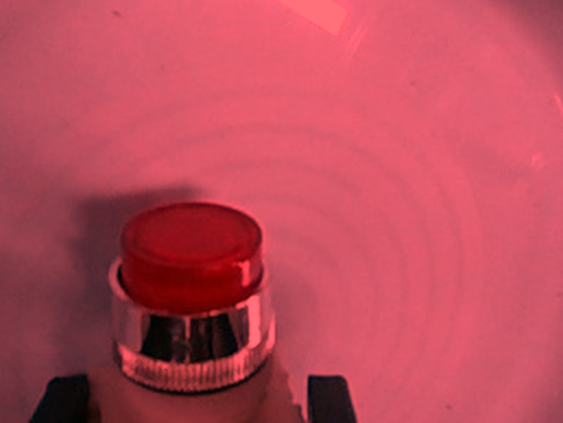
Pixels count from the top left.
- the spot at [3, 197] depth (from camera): 140 mm
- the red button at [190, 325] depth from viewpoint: 132 mm
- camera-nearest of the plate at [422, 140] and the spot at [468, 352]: the plate at [422, 140]
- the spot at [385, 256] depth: 171 mm
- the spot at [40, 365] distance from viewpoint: 155 mm
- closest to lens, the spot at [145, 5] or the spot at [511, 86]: the spot at [145, 5]
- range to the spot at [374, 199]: 165 mm
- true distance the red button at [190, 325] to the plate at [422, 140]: 59 mm
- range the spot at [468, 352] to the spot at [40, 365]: 90 mm
